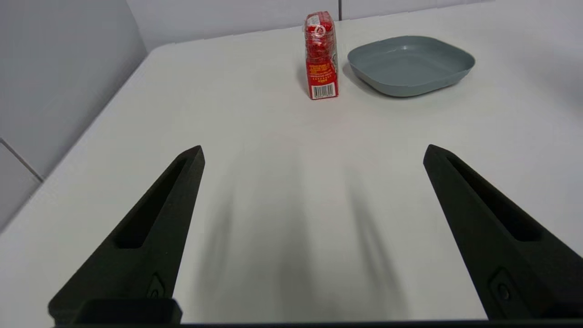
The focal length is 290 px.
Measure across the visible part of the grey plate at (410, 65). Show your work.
Physical size ~ 14.0 cm
Edges: (355, 74), (471, 55)
Size in pixels = sqrt((471 - 355)**2 + (74 - 55)**2) = 118 px
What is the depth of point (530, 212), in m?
0.210
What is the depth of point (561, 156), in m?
0.247
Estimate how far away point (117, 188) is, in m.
0.279
